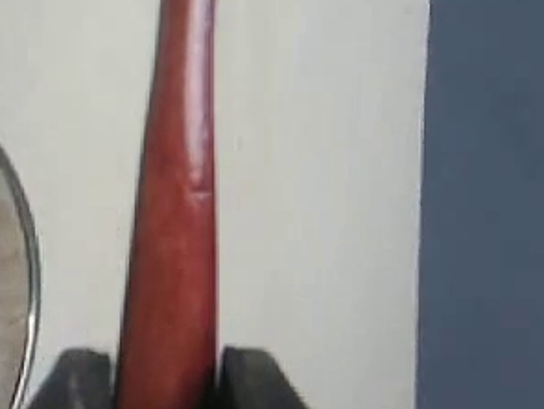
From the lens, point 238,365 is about 11.0 centimeters away.
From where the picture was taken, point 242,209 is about 41.4 centimeters away.
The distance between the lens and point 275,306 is 46.7 centimeters.
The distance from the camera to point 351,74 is 46.9 centimeters.
